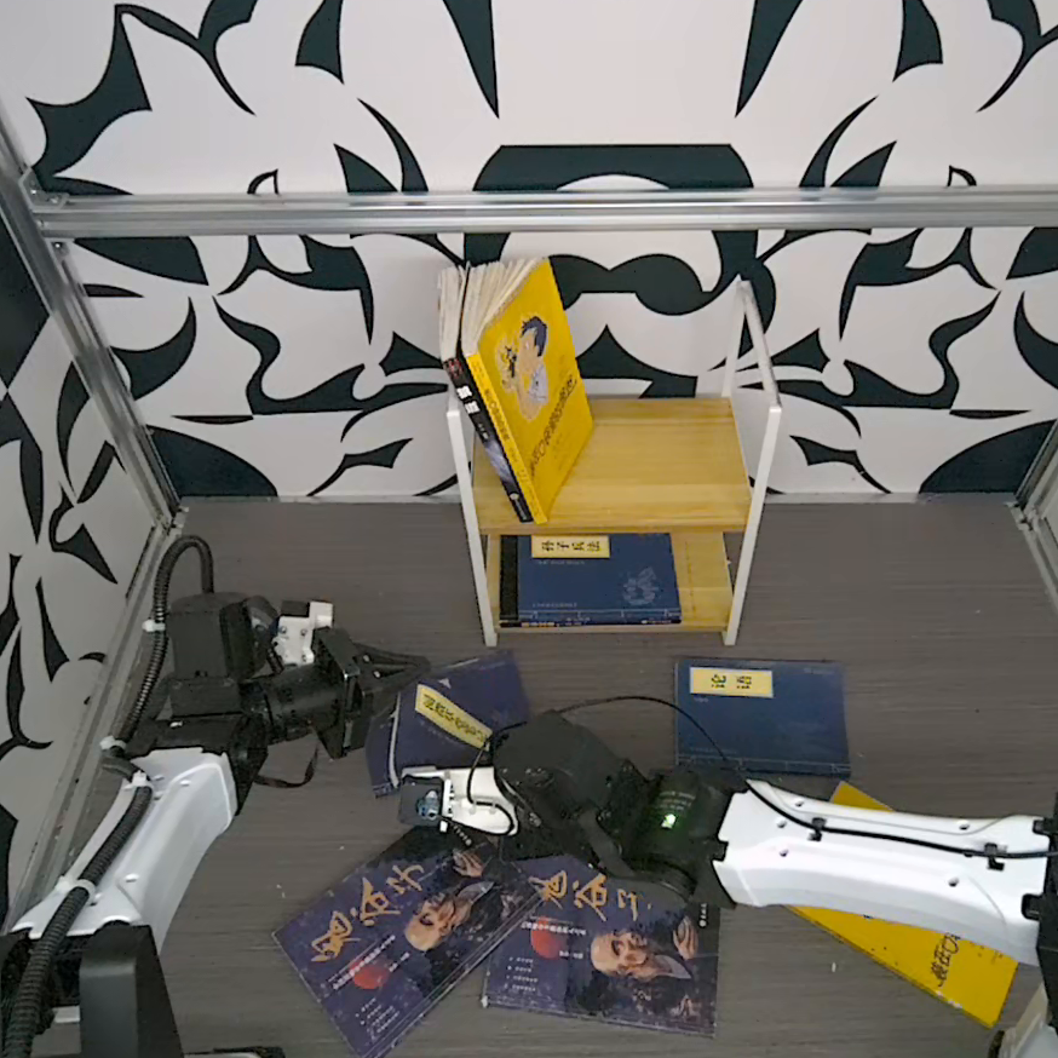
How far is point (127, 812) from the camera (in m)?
0.53
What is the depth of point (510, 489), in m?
0.89
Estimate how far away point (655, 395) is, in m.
1.18
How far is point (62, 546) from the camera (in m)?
1.05
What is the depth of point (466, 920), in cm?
85.7
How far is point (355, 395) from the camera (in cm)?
116.2
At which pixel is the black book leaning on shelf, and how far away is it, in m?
(460, 368), 0.784 m
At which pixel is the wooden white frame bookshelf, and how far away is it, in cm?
(655, 521), 94.2 cm
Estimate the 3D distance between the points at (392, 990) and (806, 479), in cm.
83.5
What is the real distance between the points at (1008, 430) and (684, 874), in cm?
91.3
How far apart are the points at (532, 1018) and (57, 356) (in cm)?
89.0
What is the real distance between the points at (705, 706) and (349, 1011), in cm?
47.8
